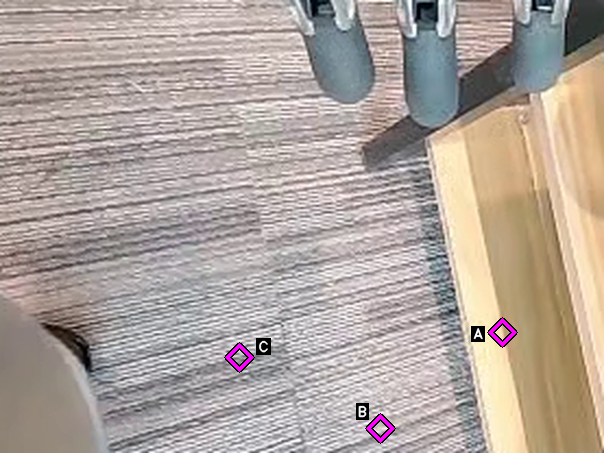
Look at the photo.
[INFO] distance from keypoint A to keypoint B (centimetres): 15.2
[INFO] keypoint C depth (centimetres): 57.0
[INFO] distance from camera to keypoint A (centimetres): 50.7
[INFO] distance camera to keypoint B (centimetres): 59.1
